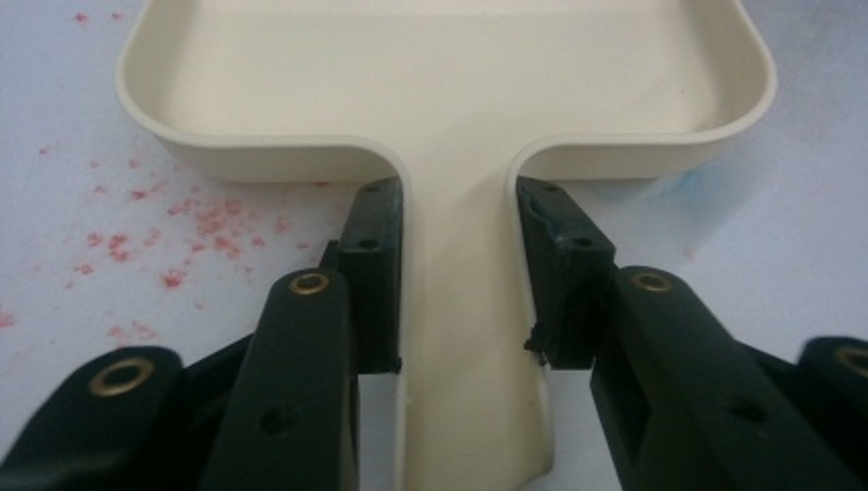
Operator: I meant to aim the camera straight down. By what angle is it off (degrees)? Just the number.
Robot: 19
